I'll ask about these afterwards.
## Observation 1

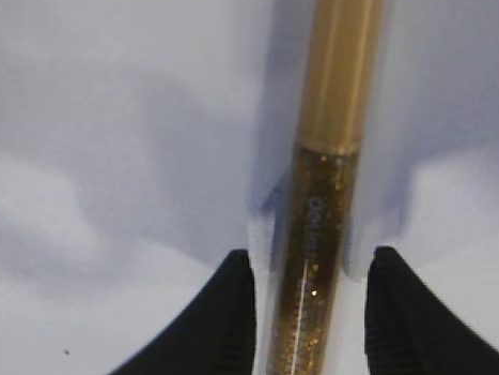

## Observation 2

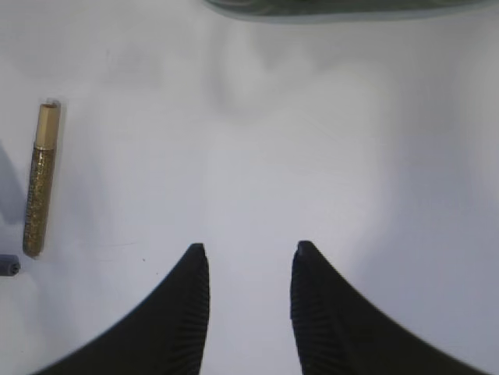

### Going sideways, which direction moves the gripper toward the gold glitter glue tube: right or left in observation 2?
Left

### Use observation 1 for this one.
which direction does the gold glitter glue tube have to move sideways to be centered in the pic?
Left

